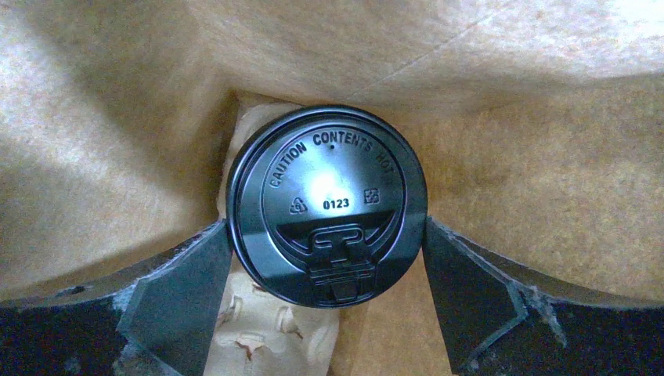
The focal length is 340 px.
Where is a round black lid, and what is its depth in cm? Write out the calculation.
Pixel: (326, 196)
Opposite edges: (326, 106), (326, 307)
Apparent span = 307 - 106 = 201 px
Physical span ~ 7.8 cm
Distance = focal length * physical span / apparent span = 340 * 7.8 / 201 = 13.2 cm
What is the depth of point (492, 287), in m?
0.08
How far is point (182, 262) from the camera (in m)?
0.10
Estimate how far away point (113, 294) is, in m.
0.07
